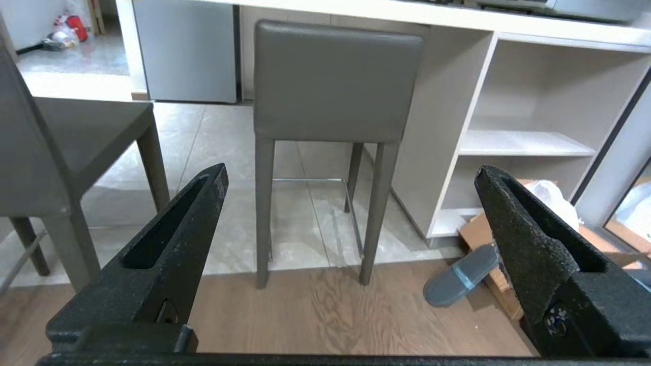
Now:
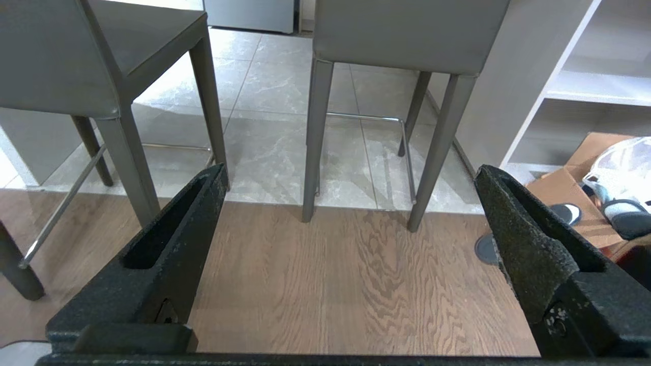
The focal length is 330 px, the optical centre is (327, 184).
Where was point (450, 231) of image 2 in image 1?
[399, 279]
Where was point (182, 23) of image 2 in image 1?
[129, 116]
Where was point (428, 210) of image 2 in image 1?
[377, 262]
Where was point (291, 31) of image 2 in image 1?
[234, 101]
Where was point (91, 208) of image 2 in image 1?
[23, 303]
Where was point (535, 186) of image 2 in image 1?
[467, 229]
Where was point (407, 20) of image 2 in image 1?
[334, 103]
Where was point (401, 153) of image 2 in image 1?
[346, 210]
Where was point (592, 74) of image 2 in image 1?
[493, 131]
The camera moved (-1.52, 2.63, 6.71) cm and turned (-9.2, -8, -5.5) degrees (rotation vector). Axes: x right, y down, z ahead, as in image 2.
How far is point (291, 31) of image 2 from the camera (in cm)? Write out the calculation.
Same point in image 1: (234, 101)
Lens distortion: small
Corrected for the turn = (234, 101) rotated by (9.2, 8, 5.5) degrees = (289, 38)
Parallax in y = 38 - 31 = 7 px, too small to triangulate
Depth by eye ≈ 230.8 cm
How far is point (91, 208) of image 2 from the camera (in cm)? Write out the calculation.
Same point in image 1: (23, 303)
Lens distortion: small
Corrected for the turn = (23, 303) rotated by (9.2, 8, 5.5) degrees = (101, 214)
Parallax in x = 101 - 91 = 10 px
Pixels from centre = 101 - 327 = -226 px
Depth = (focal length * move right - pixels from centre * move ahead) / parallax = (330 * (-1.52) - (-226) * 6.71) / 10 = (-501.6 - (-1516.46)) / 10 = 1014.86 / 10 = 101.5 cm
